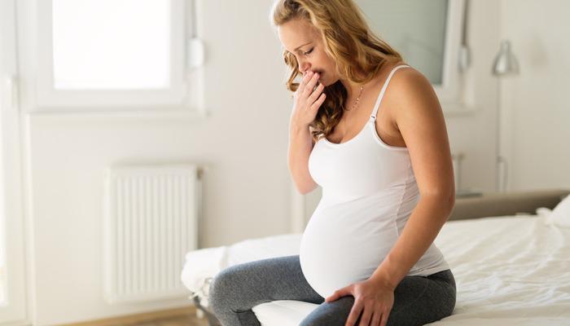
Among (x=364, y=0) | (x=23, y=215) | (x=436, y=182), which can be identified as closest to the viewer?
(x=436, y=182)

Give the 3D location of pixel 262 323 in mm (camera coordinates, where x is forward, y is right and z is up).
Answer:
(1612, -52, -372)

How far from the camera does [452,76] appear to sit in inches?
154

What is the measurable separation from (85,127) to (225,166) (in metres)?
0.67

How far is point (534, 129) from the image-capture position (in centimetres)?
384

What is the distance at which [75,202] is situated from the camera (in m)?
2.96

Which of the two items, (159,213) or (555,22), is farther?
(555,22)

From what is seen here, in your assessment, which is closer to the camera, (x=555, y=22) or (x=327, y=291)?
(x=327, y=291)

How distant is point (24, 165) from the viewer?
2.91 metres

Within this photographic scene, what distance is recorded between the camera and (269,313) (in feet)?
5.14

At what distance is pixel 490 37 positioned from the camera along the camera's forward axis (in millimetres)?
3965

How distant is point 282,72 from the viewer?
3.33 meters

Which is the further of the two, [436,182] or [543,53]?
[543,53]

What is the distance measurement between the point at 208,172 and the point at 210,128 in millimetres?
205

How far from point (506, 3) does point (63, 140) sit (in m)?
2.56

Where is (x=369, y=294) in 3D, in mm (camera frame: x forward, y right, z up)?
(1286, 156, -244)

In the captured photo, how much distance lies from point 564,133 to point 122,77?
7.50 feet

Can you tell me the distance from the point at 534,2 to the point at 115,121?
2.34 meters

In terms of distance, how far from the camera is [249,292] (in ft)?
5.25

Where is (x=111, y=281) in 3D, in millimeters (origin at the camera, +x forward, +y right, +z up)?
(2979, -747, -509)

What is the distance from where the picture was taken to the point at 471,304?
157 centimetres

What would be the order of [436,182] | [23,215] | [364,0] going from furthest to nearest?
[364,0], [23,215], [436,182]

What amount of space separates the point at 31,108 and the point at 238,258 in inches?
50.0
